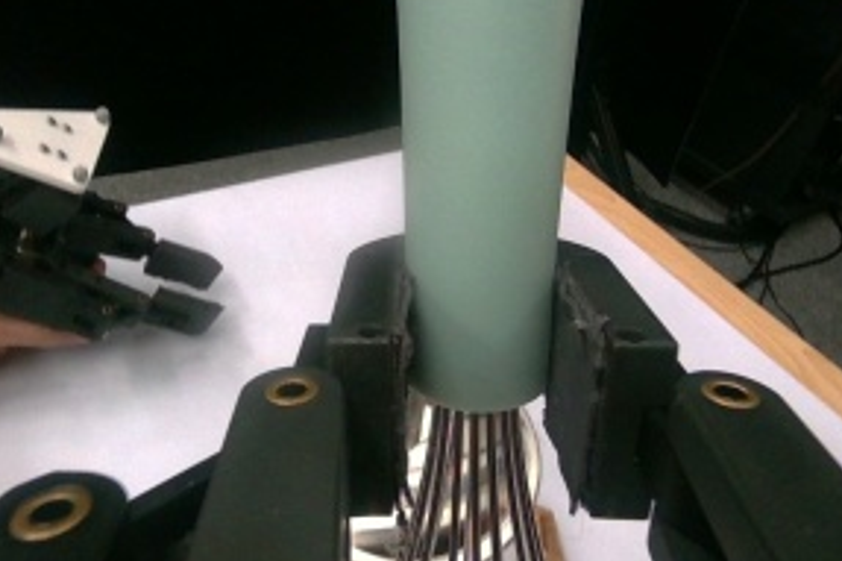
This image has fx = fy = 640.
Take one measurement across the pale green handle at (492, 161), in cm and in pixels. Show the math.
True size ≈ 2.1 cm
Edges: (406, 161), (561, 161)
Apparent size = 561 − 406 = 155 px
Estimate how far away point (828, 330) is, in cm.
136.5
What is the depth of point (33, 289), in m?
0.297
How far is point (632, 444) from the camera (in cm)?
7.7
